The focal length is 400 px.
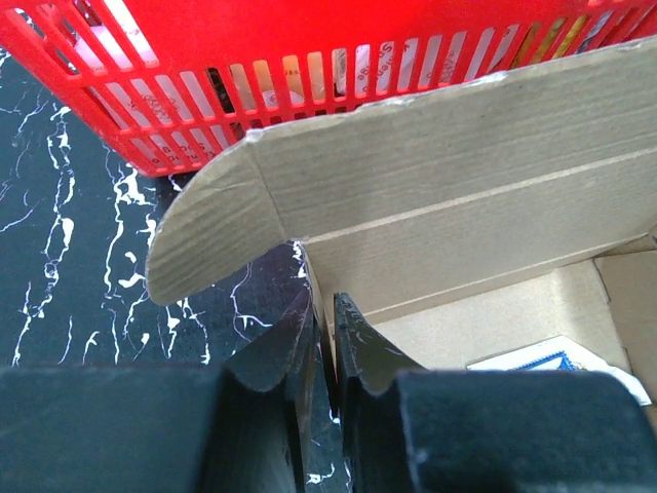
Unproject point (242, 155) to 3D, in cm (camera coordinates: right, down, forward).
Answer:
(-1.9, -2.1, 8.7)

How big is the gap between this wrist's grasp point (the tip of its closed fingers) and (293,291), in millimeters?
142

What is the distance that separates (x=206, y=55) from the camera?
0.738 ft

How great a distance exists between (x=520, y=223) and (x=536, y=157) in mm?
48

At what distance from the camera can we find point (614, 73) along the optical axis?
0.091 meters

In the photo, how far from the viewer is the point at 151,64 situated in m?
0.226

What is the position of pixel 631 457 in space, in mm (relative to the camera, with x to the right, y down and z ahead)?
(22, 15, 29)

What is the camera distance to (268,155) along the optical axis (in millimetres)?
89

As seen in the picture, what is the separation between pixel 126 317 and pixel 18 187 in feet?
0.561

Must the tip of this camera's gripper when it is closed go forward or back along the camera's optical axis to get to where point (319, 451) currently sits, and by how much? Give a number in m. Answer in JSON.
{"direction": "forward", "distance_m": 0.093}

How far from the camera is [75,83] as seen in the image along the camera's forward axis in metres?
0.229

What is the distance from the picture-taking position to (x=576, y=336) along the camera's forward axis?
0.252 meters

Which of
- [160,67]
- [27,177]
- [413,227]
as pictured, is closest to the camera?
[413,227]

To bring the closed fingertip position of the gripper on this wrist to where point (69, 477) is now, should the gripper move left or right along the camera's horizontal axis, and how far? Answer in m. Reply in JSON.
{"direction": "left", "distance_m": 0.017}

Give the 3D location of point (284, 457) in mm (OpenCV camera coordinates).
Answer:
(-8, 37, 71)

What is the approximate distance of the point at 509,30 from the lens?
243 mm

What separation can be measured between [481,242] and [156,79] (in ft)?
0.684

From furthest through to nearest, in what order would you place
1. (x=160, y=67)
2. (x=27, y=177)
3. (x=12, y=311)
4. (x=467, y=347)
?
(x=27, y=177)
(x=12, y=311)
(x=467, y=347)
(x=160, y=67)

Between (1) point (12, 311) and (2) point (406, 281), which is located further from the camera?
(1) point (12, 311)

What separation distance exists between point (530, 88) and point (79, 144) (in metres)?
0.390

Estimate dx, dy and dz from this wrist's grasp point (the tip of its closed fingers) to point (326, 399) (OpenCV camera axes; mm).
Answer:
(0, 76, 106)

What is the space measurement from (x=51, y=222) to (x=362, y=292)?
286 millimetres

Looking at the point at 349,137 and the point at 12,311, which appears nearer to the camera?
the point at 349,137

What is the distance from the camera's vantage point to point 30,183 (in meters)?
0.344

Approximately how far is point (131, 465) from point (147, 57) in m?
0.250

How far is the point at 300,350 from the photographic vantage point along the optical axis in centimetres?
9.3
